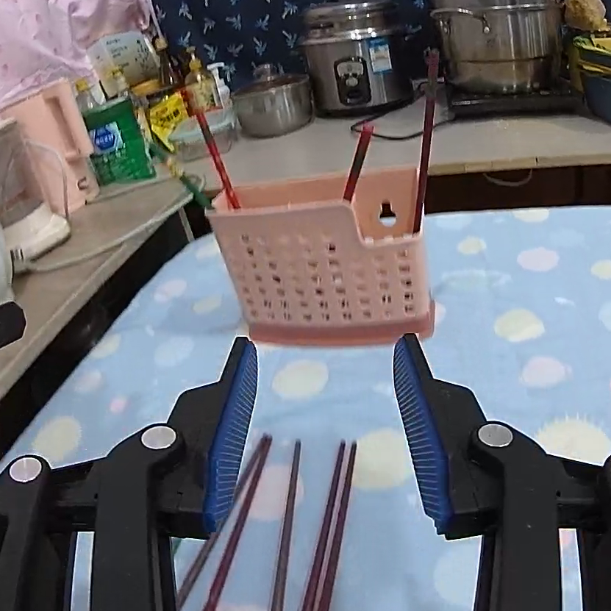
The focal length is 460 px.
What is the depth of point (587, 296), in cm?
38.9
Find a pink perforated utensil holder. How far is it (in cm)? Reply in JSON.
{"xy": [323, 270], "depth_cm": 38.5}
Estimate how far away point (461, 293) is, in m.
0.446
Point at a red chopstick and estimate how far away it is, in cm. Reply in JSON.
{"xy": [426, 154], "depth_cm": 36.5}
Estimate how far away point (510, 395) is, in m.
0.319
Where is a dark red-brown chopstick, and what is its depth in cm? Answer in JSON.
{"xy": [267, 439], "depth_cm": 33.5}
